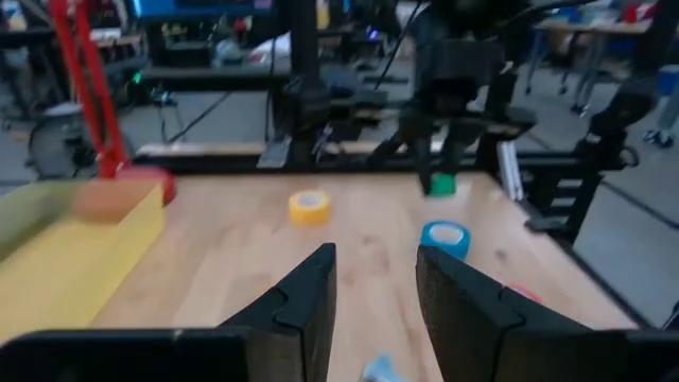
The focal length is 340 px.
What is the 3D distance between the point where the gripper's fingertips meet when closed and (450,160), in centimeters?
25.1

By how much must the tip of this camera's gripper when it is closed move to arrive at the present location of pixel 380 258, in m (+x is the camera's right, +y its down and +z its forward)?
(0.039, 0.062, 0.328)

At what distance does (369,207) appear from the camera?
55.1cm

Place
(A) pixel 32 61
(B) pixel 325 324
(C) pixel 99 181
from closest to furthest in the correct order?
(B) pixel 325 324
(C) pixel 99 181
(A) pixel 32 61

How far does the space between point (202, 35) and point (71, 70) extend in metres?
0.58

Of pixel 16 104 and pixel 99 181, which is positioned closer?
pixel 99 181

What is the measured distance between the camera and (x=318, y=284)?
0.250ft

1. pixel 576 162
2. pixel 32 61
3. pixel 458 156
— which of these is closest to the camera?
pixel 458 156

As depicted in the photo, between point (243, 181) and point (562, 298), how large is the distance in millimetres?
516

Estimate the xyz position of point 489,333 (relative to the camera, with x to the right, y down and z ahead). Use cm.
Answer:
(2.7, 2.6, 6.3)

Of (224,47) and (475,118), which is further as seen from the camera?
(224,47)

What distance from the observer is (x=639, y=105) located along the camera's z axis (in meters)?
0.58

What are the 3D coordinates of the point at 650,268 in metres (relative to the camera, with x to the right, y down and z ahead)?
(1.551, 0.373, 1.708)

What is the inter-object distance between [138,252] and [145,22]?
71.2 cm

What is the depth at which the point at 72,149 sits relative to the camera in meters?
2.06

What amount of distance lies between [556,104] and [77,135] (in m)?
4.96

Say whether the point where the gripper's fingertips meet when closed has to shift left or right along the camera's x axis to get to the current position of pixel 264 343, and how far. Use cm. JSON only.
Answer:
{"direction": "left", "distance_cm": 1.9}

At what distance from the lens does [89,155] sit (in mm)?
2106

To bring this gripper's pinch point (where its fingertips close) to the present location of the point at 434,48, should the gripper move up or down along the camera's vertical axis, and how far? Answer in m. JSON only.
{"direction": "up", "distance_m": 0.151}

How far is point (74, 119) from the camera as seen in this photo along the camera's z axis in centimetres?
224.5

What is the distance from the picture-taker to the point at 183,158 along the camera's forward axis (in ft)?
2.27

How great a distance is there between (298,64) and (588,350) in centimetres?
58.3

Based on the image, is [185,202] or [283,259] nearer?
[283,259]

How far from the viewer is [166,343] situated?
0.04 metres

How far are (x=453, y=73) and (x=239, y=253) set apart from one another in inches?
12.94

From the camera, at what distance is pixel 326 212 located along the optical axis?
0.52 meters

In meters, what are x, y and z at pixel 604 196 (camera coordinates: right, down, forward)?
(1.835, 0.014, 2.382)
